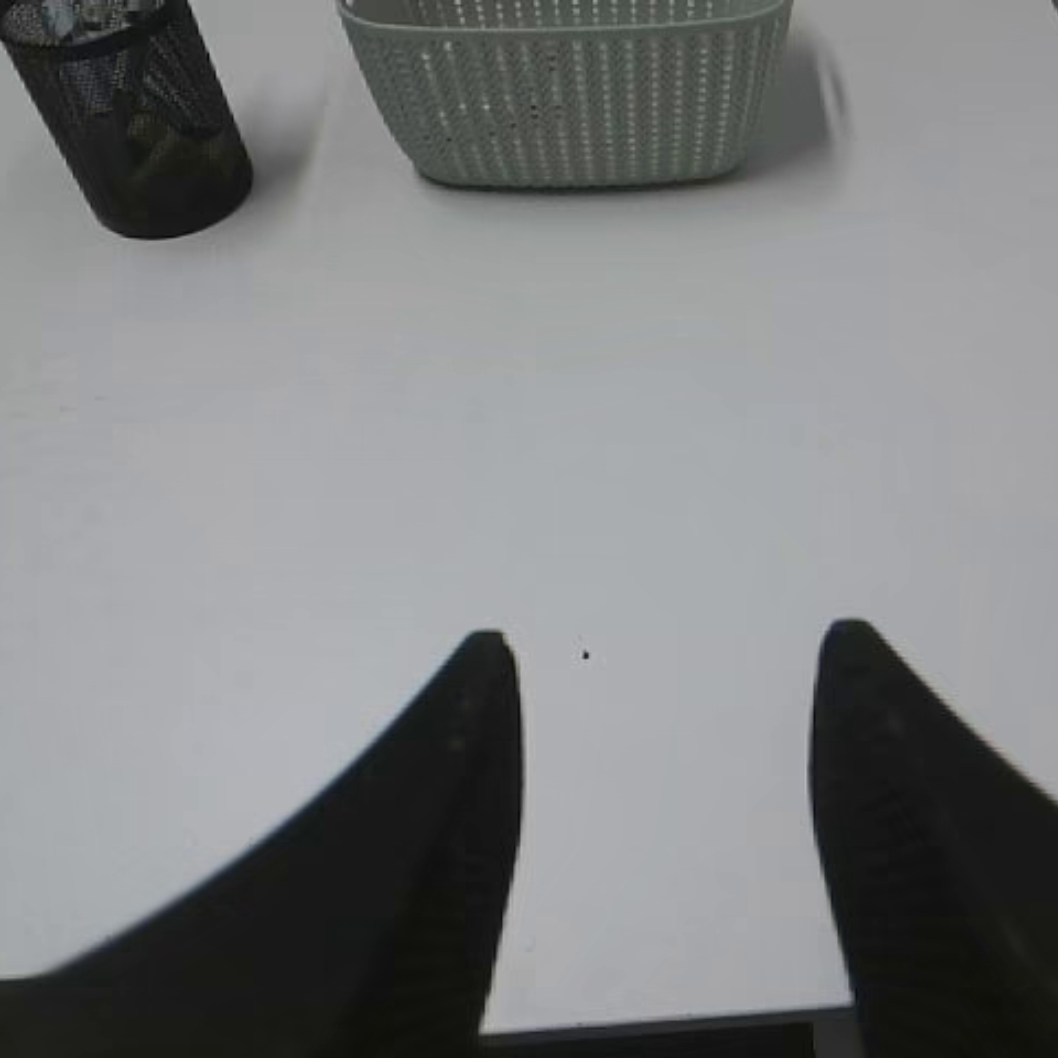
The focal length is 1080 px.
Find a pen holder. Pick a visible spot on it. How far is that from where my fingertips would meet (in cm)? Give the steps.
Where the fingertips would meet: at (670, 715), depth ≈ 12.1 cm
Pen holder: at (137, 122), depth ≈ 47.1 cm
Ahead = object depth − fingertip depth = 47.1 − 12.1 = 35.0 cm
Right of the fingertips ≈ -23.3 cm
Down from the fingertips ≈ -18.4 cm
Total distance = √(ahead² + right² + down²) = √(35.0² + (-23.3)² + (-18.4)²) = 45.9 cm
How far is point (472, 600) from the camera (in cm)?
38.8
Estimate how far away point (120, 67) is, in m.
0.450
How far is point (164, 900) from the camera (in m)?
0.328
